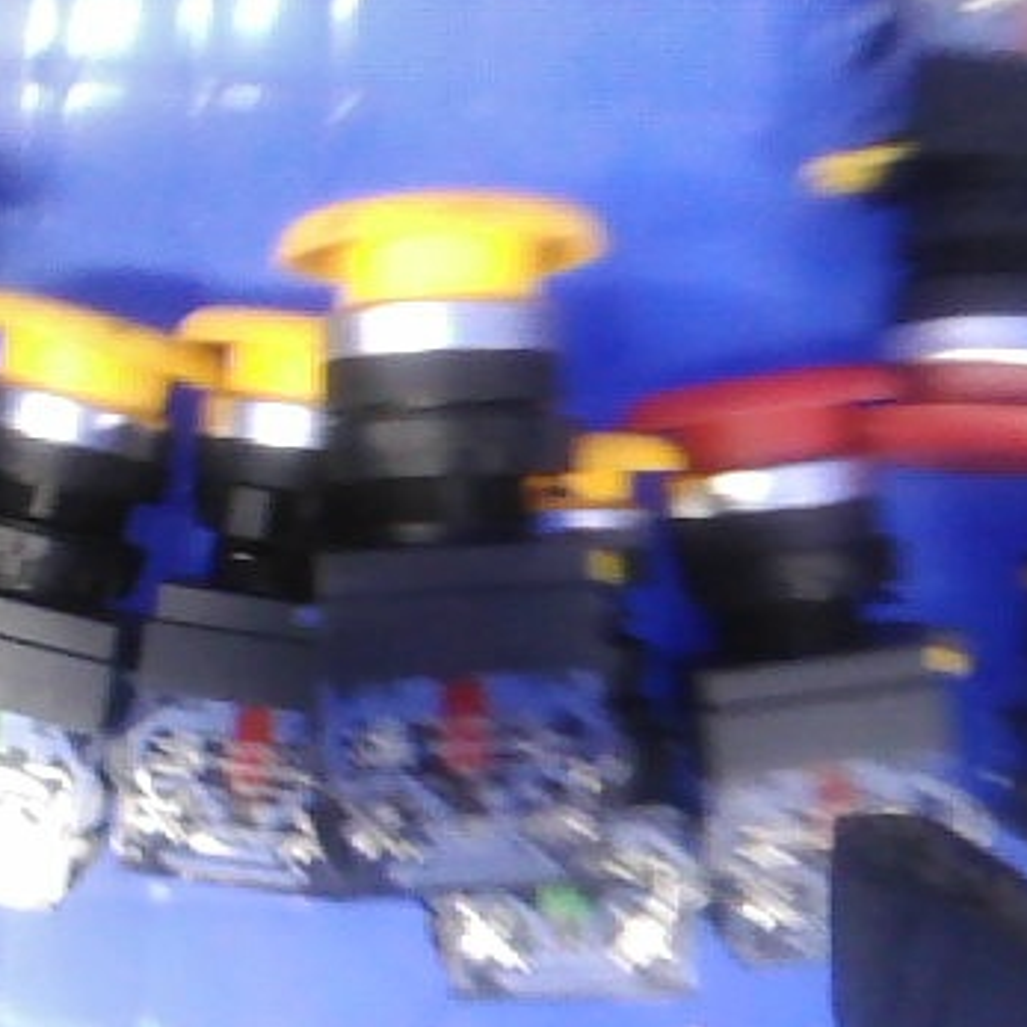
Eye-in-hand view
required jaw opening for the yellow-capped button at (457,244) - 0.012 m
longest extent of the yellow-capped button at (457,244) - 0.038 m
depth of the yellow-capped button at (457,244) - 0.164 m
